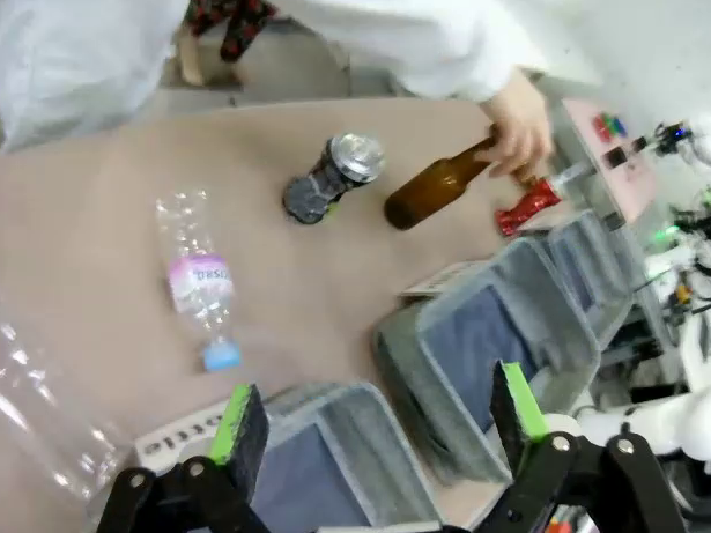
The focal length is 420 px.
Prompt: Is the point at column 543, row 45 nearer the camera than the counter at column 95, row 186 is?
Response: nope

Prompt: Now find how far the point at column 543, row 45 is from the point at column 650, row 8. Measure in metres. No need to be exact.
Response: 1.44 metres

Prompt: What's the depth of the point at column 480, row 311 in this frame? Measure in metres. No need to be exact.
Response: 0.58 metres

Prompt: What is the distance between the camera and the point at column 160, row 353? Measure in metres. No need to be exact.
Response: 0.34 metres

